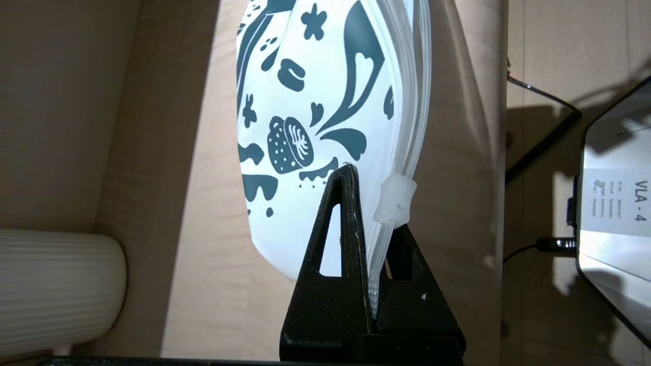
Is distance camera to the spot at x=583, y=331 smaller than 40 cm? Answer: Nope.
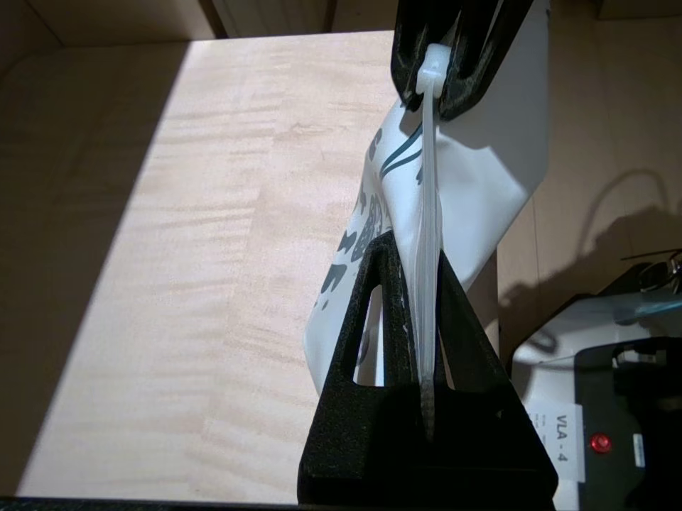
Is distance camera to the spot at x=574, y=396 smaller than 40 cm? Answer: Nope.
